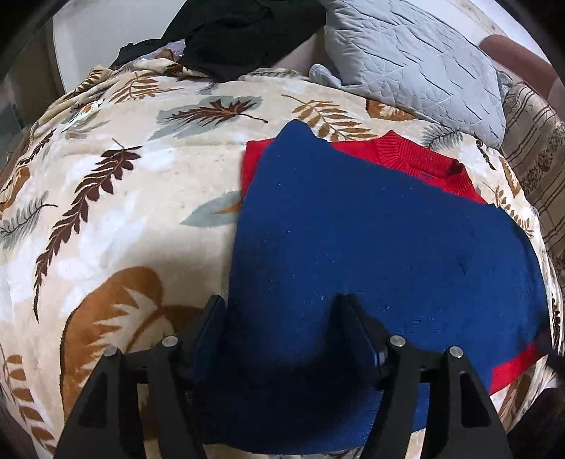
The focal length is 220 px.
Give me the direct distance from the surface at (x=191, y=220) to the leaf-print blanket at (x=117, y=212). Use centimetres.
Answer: 7 centimetres
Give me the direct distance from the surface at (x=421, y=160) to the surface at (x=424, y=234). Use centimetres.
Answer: 14 centimetres
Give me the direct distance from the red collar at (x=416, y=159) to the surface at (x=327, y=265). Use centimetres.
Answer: 20 centimetres
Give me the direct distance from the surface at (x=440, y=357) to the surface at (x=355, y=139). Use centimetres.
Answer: 26 centimetres
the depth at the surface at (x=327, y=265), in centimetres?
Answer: 13 centimetres
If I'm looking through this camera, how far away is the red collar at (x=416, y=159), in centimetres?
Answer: 22 centimetres
